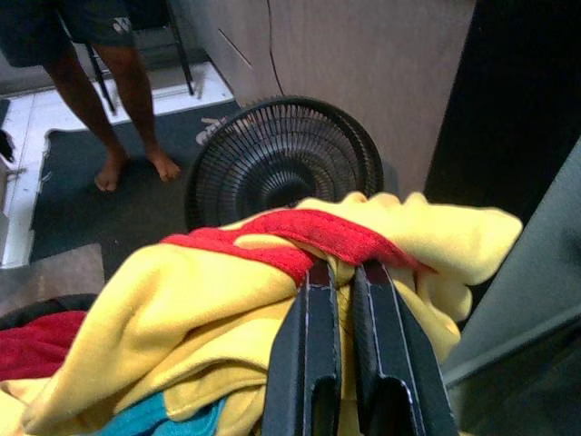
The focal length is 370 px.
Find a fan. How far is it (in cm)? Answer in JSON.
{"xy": [289, 149], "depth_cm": 57.7}
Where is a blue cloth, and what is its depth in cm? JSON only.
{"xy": [146, 418], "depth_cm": 10.6}
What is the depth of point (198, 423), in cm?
10.4
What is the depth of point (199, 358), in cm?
10.2
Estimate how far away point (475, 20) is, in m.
0.398
